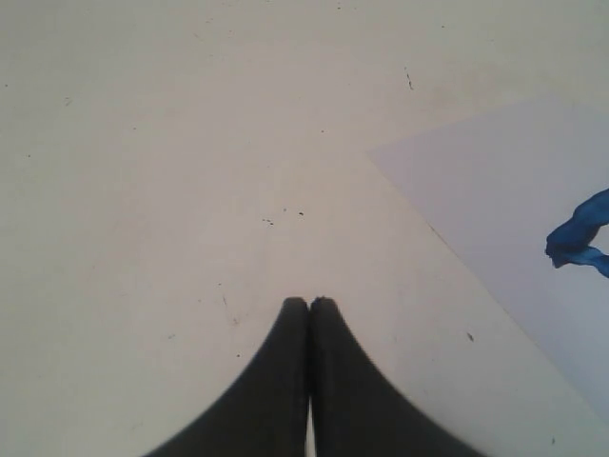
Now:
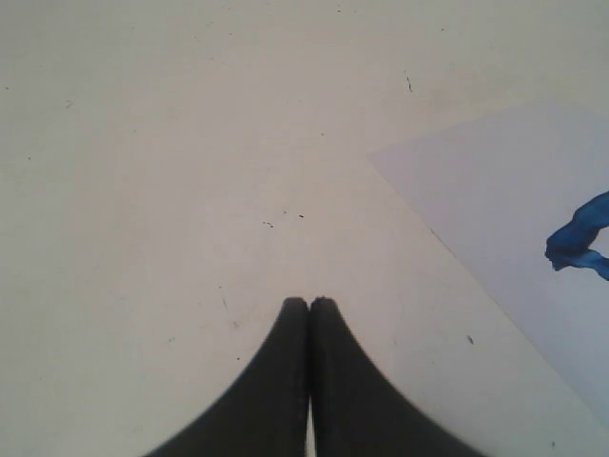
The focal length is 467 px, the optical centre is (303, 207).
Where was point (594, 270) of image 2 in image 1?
[594, 268]
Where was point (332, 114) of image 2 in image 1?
[332, 112]
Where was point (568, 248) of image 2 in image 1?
[568, 245]
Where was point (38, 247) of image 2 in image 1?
[37, 244]
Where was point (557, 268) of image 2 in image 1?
[557, 266]
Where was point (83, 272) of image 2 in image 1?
[82, 270]
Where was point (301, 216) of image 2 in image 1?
[301, 214]
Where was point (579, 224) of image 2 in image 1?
[580, 221]
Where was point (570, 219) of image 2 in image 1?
[570, 216]
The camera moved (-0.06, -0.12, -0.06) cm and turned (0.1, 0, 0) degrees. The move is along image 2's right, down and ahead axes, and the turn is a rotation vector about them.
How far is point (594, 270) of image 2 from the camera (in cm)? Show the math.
Match in image 1: (594, 268)
Lens distortion: small
With the camera's turn undone = (594, 268) rotated by (-0.1, 0, 0) degrees = (594, 269)
Parallax in y = 269 - 270 = -1 px, too small to triangulate
Depth by eye: about 29.0 cm
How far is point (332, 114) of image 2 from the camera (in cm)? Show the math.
Match in image 1: (332, 112)
Lens distortion: small
With the camera's turn undone = (332, 112) rotated by (-0.1, 0, 0) degrees = (332, 113)
Parallax in y = 113 - 114 = -1 px, too small to triangulate
Depth by eye: about 42.1 cm
